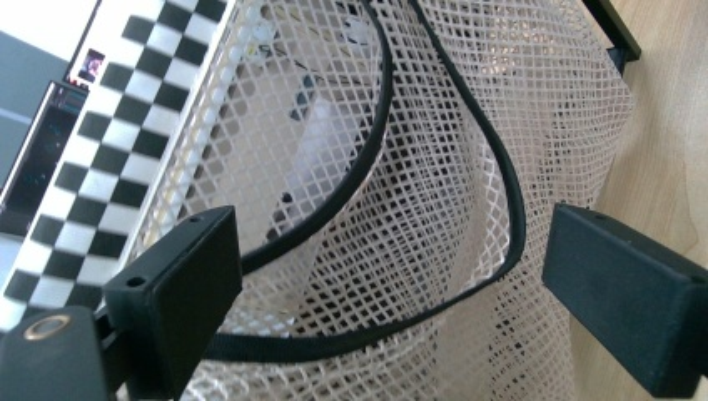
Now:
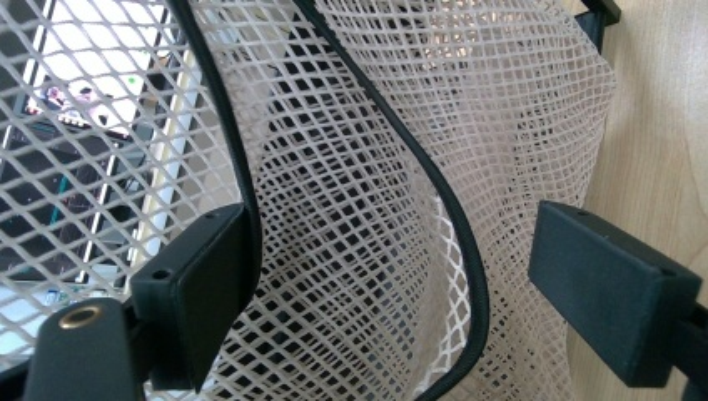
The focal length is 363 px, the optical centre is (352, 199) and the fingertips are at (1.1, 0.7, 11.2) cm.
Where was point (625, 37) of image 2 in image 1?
[642, 72]
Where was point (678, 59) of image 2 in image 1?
[685, 95]
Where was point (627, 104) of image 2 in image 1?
[637, 129]
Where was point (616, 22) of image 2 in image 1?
[637, 59]
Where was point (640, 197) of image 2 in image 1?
[640, 206]
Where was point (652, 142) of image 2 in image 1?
[655, 162]
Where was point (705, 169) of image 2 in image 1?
[697, 186]
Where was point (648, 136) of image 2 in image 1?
[653, 156]
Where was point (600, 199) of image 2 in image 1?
[606, 206]
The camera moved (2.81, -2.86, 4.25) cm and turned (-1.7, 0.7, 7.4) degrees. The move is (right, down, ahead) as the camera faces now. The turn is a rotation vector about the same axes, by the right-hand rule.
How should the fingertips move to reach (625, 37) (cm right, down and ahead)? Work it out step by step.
Match in image 1: (642, 72)
Lens distortion: small, but there's too little parallax to triangulate reliably
Estimated depth: about 25.0 cm
Right of the camera: about 19.0 cm
Down from the camera: about -11.3 cm
From the fingertips = (right, down, depth) - fingertips = (19.0, -11.3, 25.0) - (1.1, 0.7, 11.2) = (17.9, -12.0, 13.8) cm
Between the fingers? no
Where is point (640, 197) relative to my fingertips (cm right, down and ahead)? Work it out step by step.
Match in image 1: (640, 206)
Lens distortion: small
With the camera's turn undone = (640, 206) rotated by (1.7, -0.7, -7.4) degrees = (631, 159)
Disparity in y = 159 - 197 = -38 px
Pixels from centre = 159 - 199 = -40 px
Depth = (focal length * move down - pixels from centre * move ahead) / disparity = (363 * (-2.86) - (-40) * 4.25) / (-38) = (-1038.18 - (-170)) / (-38) = -868.18 / (-38) = 22.8 cm
Right of the camera: about 18.3 cm
Down from the camera: about -0.1 cm
From the fingertips = (right, down, depth) - fingertips = (18.3, -0.1, 22.8) - (1.1, 0.7, 11.2) = (17.2, -0.8, 11.6) cm
Between the fingers? no
